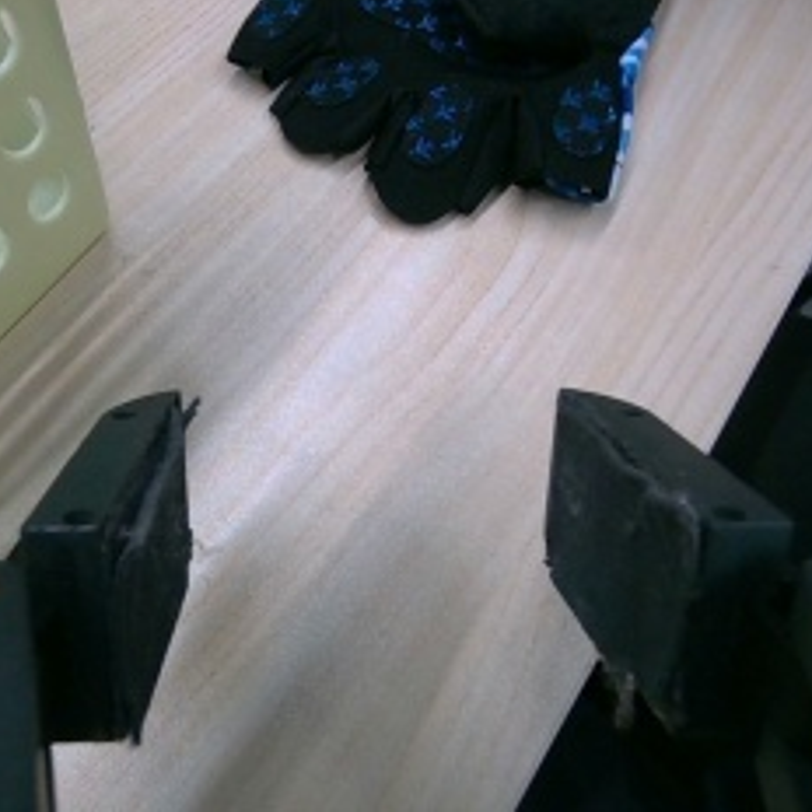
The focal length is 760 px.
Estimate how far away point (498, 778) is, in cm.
10.9
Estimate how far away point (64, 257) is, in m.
0.143
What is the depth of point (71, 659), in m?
0.068
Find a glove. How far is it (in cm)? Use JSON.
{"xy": [484, 113], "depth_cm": 15.8}
